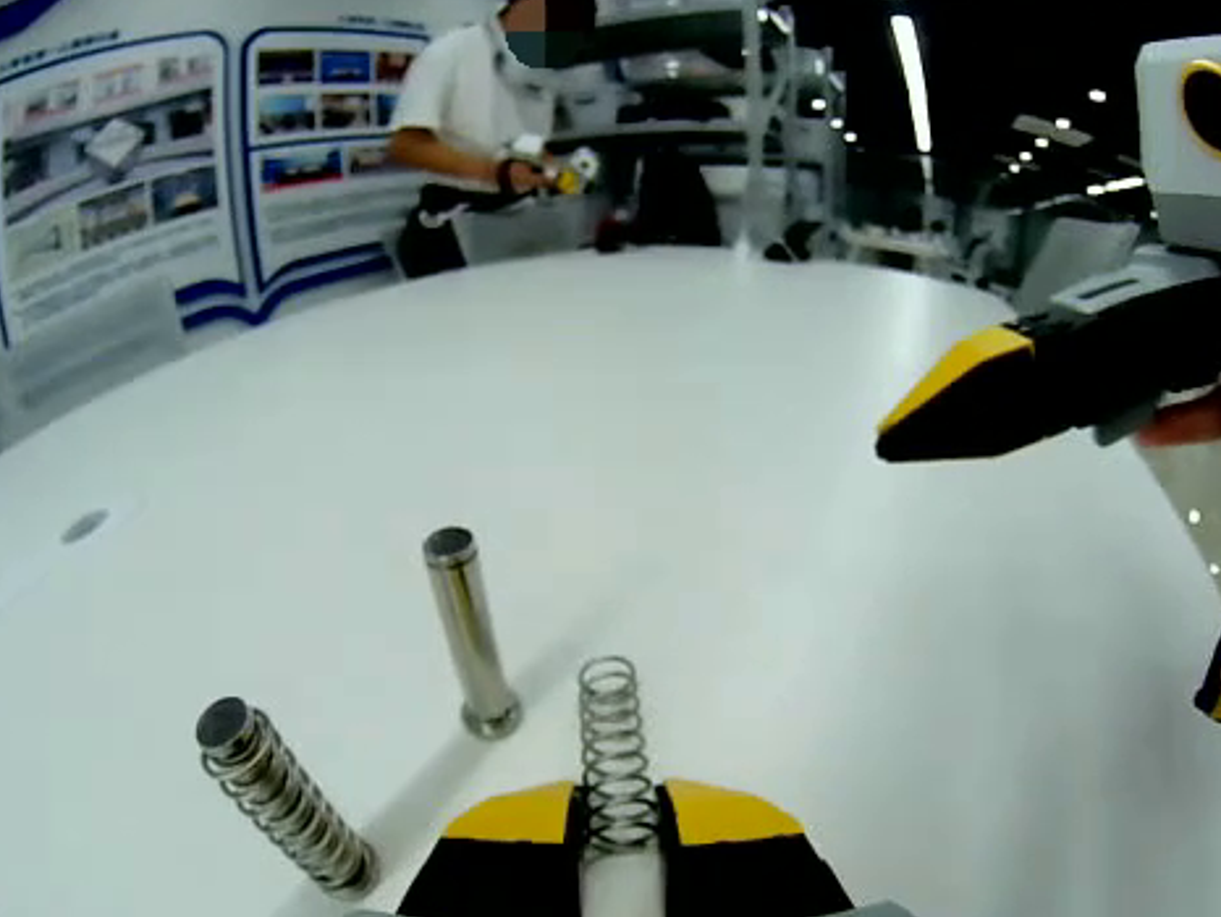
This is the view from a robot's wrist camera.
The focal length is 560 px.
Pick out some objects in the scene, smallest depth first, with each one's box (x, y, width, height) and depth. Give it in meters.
- metal pin with spring: [422, 527, 99, 212], 0.135 m
- blue white display board: [241, 24, 186, 269], 1.534 m

